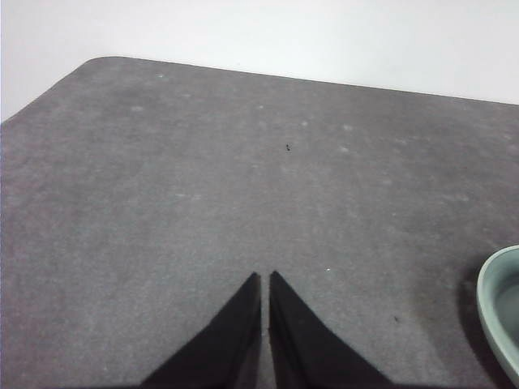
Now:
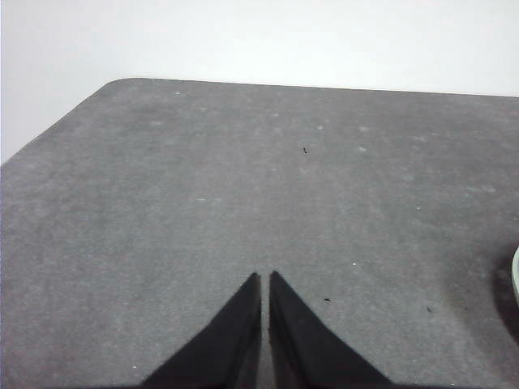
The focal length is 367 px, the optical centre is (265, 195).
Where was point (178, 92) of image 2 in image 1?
[161, 75]
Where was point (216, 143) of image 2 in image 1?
[198, 134]
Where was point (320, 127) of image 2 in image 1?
[305, 123]
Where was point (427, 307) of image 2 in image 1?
[395, 316]
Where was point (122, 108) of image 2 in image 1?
[102, 89]
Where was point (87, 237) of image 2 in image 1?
[60, 230]
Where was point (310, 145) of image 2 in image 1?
[294, 142]
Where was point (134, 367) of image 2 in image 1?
[105, 369]
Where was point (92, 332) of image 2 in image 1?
[63, 332]
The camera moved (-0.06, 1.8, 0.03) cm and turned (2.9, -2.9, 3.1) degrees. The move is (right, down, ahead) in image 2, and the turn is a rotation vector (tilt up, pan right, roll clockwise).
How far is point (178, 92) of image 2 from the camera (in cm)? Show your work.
In image 1: (161, 75)
Lens distortion: small
Corrected for the turn = (161, 75) rotated by (-2.9, 2.9, -3.1) degrees = (177, 102)
Parallax in y = 102 - 92 = 10 px
Pixels from centre = 102 - 195 = -93 px
Depth = (focal length * move down - pixels from centre * move ahead) / parallax = (367 * 1.8 - (-93) * 0.03) / 10 = (660.6 - (-2.79)) / 10 = 663.39 / 10 = 66.3 cm
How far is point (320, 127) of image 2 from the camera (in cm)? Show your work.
In image 1: (305, 123)
Lens distortion: small
Corrected for the turn = (305, 123) rotated by (-2.9, 2.9, -3.1) degrees = (320, 139)
Parallax in y = 139 - 127 = 12 px
Pixels from centre = 139 - 195 = -56 px
Depth = (focal length * move down - pixels from centre * move ahead) / parallax = (367 * 1.8 - (-56) * 0.03) / 12 = (660.6 - (-1.68)) / 12 = 662.28 / 12 = 55.2 cm
